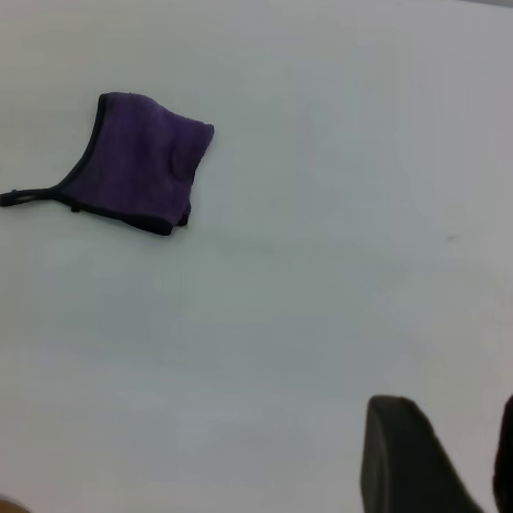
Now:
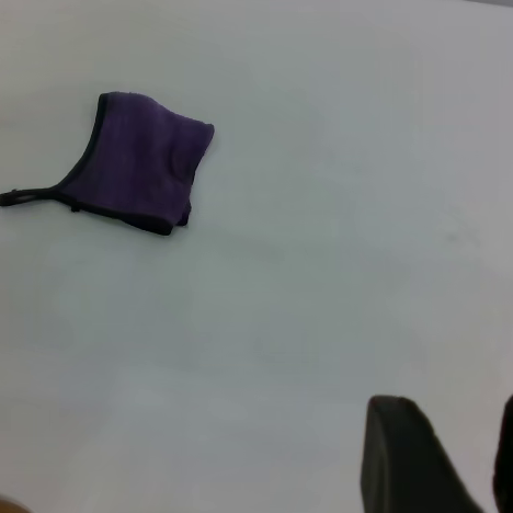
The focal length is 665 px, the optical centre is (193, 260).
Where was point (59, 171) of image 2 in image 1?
[60, 172]
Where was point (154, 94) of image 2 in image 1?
[153, 95]
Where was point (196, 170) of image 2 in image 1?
[196, 170]
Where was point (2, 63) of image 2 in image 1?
[2, 63]
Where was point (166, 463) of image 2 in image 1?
[165, 462]
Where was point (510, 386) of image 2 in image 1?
[510, 384]
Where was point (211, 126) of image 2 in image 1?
[210, 126]
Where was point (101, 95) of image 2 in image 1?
[101, 96]
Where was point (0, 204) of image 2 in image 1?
[0, 204]
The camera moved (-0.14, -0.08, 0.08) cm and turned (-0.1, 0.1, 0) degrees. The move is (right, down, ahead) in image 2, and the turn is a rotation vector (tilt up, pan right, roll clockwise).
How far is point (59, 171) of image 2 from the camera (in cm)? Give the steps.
Match in image 1: (60, 172)
Lens distortion: small
With the camera's turn undone = (60, 172) rotated by (0.1, -0.1, 0) degrees = (59, 171)
Shift in x = 59 - 59 = 0 px, too small to triangulate
Depth ≈ 58.6 cm
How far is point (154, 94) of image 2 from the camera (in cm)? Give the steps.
Match in image 1: (153, 95)
Lens distortion: small
With the camera's turn undone = (153, 95) rotated by (0.1, -0.1, 0) degrees = (152, 94)
Shift in x = 152 - 154 = -2 px, too small to triangulate
Depth ≈ 63.8 cm
